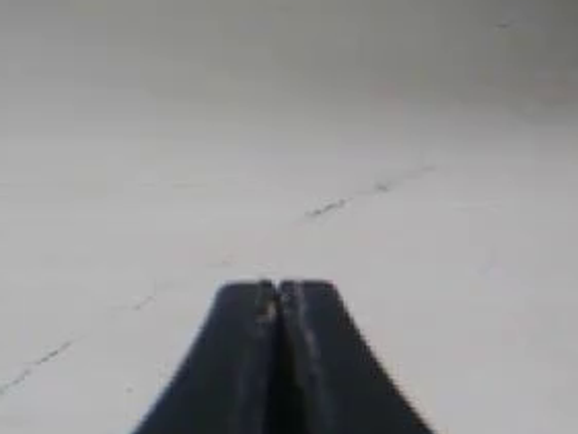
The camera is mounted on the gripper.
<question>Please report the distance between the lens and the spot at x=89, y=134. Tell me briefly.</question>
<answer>Roughly 42.6 cm.</answer>
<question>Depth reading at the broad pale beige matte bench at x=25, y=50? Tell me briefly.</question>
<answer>47.5 cm, roughly.</answer>
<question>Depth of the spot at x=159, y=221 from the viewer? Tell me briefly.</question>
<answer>Estimated at 38.6 cm.</answer>
